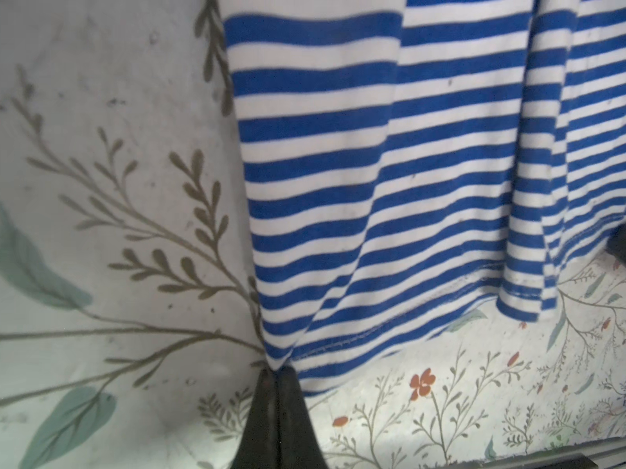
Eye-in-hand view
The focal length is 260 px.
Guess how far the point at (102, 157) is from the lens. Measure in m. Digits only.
0.056
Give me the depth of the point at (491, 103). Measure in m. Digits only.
0.095
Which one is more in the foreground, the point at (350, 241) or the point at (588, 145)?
point at (350, 241)
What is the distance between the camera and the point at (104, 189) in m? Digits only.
0.058
